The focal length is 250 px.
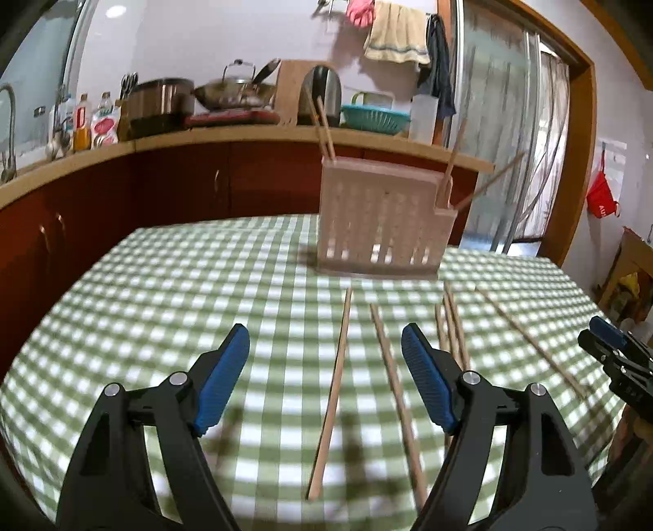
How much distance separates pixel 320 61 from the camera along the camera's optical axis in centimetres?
88.5

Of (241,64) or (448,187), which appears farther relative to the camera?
(241,64)

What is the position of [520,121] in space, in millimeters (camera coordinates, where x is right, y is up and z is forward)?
(1329, 970, 1115)

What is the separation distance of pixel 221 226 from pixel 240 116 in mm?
435

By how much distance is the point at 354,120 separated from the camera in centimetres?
84.9

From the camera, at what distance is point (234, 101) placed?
0.689 metres

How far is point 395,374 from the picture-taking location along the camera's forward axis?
198 millimetres

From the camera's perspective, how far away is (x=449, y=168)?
12.41 inches

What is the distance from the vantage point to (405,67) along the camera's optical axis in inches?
35.18

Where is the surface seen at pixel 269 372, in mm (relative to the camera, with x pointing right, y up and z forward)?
(-48, -91, 194)

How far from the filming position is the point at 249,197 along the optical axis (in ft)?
2.220

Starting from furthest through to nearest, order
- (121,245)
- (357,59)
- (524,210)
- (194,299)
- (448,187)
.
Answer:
(524,210)
(357,59)
(121,245)
(448,187)
(194,299)

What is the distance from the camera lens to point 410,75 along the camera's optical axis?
91.5 centimetres

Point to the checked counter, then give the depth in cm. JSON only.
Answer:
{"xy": [163, 286], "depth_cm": 27.4}

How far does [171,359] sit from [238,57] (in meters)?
1.312

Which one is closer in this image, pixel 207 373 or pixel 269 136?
pixel 207 373

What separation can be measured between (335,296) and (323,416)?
6.06 inches

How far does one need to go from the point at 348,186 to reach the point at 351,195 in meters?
0.011
